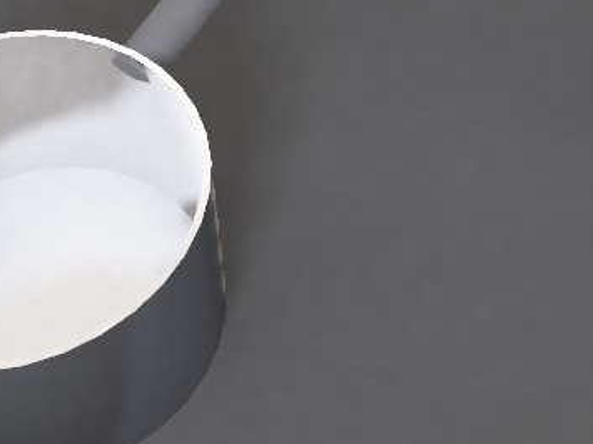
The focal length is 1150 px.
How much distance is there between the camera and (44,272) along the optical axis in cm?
52.8

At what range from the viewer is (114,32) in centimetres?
62.4

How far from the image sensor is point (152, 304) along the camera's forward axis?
41.6 centimetres

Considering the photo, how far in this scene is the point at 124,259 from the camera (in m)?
0.531

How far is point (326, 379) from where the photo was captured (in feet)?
1.630

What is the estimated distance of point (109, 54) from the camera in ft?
1.606

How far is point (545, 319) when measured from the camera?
0.511 metres
